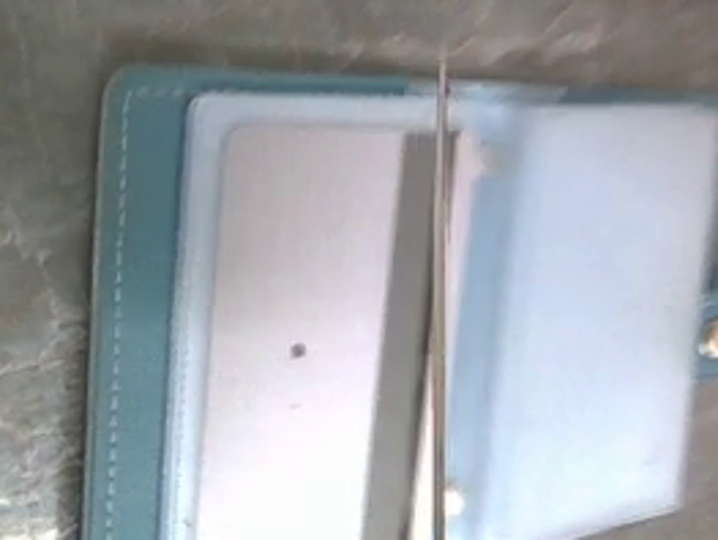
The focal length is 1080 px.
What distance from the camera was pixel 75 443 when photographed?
17.9cm

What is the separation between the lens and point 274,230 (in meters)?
0.179

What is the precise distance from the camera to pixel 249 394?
0.183 m

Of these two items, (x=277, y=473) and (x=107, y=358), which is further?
(x=277, y=473)

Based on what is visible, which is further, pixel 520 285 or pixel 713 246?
pixel 713 246

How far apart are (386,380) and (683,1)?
115 mm

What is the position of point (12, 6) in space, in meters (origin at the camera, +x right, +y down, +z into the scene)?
(-0.049, -0.038, 0.155)

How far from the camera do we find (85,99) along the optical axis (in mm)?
165

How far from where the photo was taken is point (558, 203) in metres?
0.220

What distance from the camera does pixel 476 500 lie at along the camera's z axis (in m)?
0.226

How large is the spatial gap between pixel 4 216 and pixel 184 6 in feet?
0.140

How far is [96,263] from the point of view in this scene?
0.167 meters

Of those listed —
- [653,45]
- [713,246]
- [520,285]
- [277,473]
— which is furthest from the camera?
[713,246]

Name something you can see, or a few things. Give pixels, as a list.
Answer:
- thin credit card [443, 301]

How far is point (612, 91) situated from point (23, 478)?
144 mm

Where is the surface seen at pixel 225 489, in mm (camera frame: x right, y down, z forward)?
(-22, 37, 185)

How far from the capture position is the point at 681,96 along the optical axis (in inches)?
9.79

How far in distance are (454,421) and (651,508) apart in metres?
0.080
